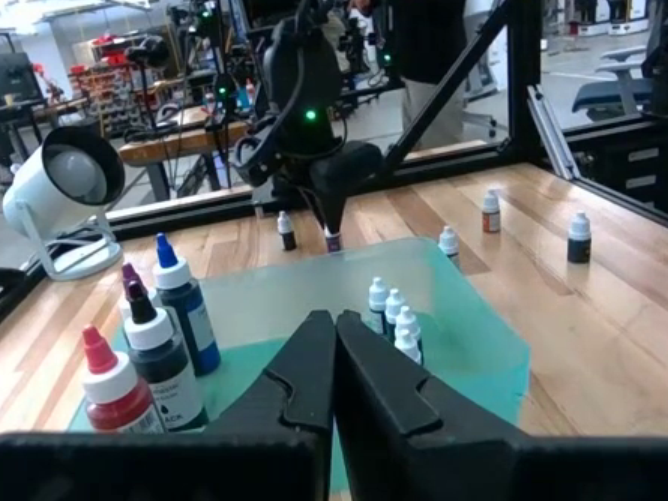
(1) What's farther from the viewpoint: the point at (421, 422) or the point at (557, 189)?
(a) the point at (421, 422)
(b) the point at (557, 189)
Solution: b
(2) Tell me the distance from the camera to the point at (18, 144).
(a) 3.910 meters
(b) 8.571 meters
(c) 1.784 meters
(d) 0.814 meters
Solution: a
(3) does the point at (362, 284) sit closer to the lens than the point at (529, 482) does
(a) No
(b) Yes
Solution: a
(4) how far away is the point at (20, 212) from the camera in this shot
(a) 0.597 meters
(b) 1.101 meters
(c) 2.031 meters
Solution: a
(5) What is the distance between the point at (529, 482) and the point at (20, 212), measured point to point?
(a) 1.539 meters
(b) 0.704 meters
Solution: b
(6) For this image, determine the depth of the point at (21, 59).
(a) 2.680 meters
(b) 8.898 meters
(c) 3.998 meters
(d) 5.965 meters
Solution: c
(7) Report the point-to-point distance between the point at (21, 59) and the point at (362, 284).
(a) 7.273 meters
(b) 2.103 meters
(c) 3.180 meters
(d) 4.809 meters
Solution: d
